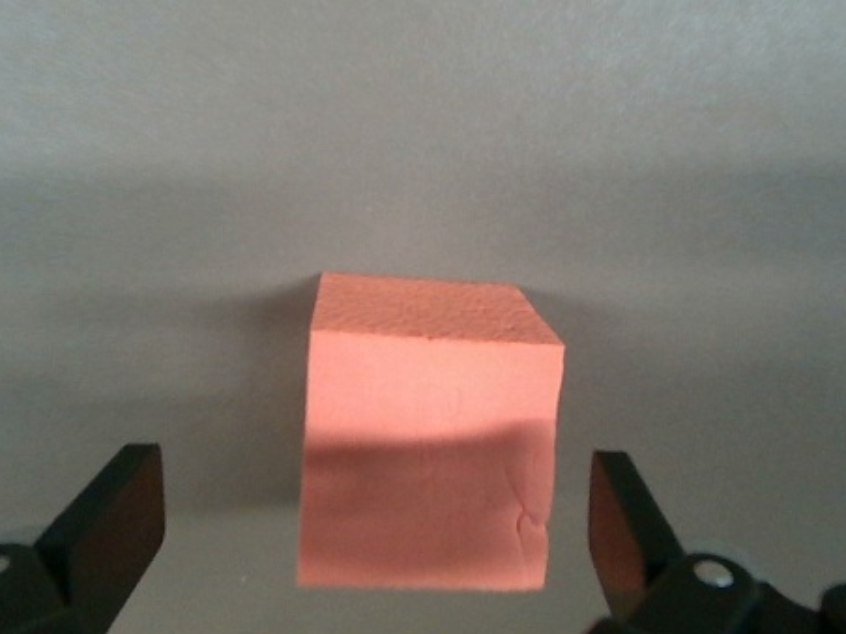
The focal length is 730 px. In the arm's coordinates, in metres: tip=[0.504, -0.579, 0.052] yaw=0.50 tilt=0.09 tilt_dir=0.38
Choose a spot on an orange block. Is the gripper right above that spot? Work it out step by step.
Orange block: pixel (427, 432)
Where the gripper would land: (377, 491)
Gap right in the picture ≈ 0.011 m
Gap up in the picture ≈ 0.014 m
Picture right, in the arm's axes = (cos(yaw), sin(yaw)) = (cos(0.50), sin(0.50)) = (0.878, 0.479)
Picture up, in the arm's axes = (-sin(yaw), cos(yaw)) = (-0.479, 0.878)
Move = gap right × picture right + gap up × picture up = 0.011 × (0.878, 0.479) + 0.014 × (-0.479, 0.878) = (0.003, 0.018) m
Goal = tip + move = (0.504, -0.579) + (0.003, 0.018) = (0.507, -0.561) m
Length of the move = √(0.003² + 0.018²) = 0.018 m
Lined up (within 0.02 m)? 0.018 < 0.02, so yes
